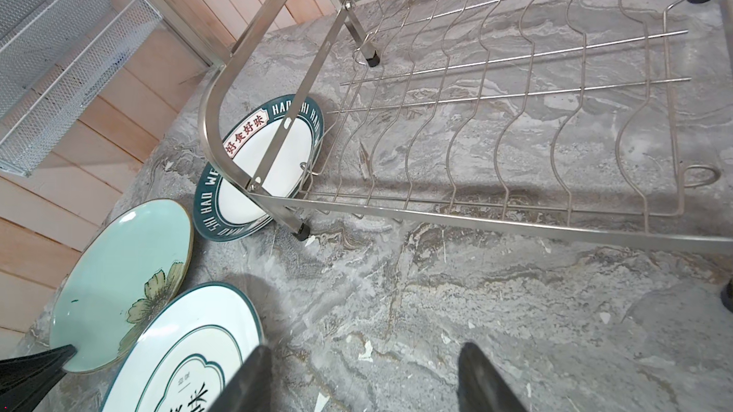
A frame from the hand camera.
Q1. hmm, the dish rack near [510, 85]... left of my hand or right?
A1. right

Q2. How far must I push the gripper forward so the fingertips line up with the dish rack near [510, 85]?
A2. 266 mm

